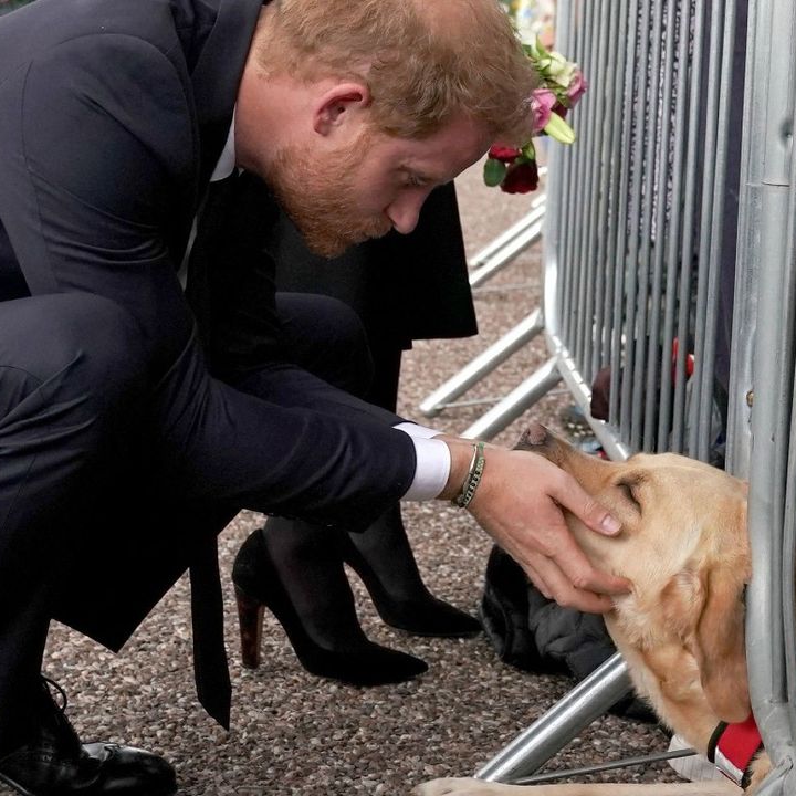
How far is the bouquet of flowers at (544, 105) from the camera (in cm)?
360.7
